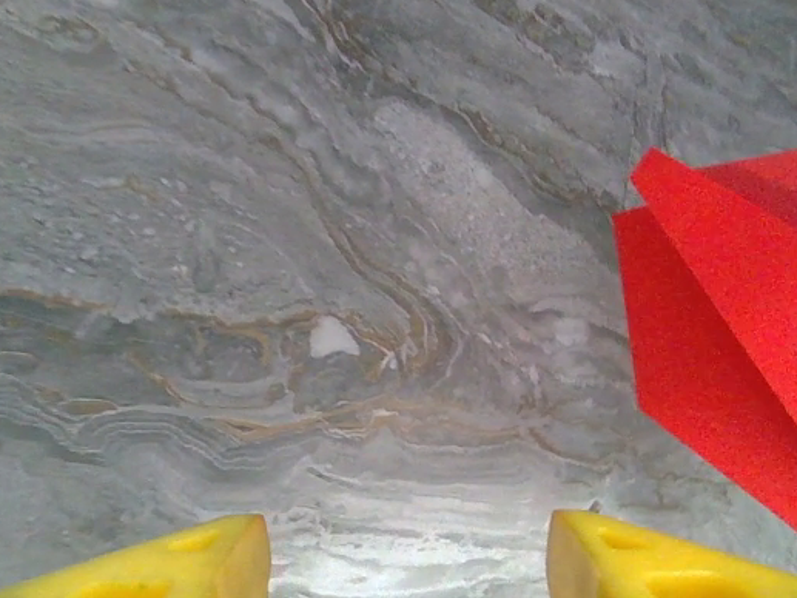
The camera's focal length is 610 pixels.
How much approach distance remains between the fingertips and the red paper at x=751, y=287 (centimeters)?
It's 14.8 cm.
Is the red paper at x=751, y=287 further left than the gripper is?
no
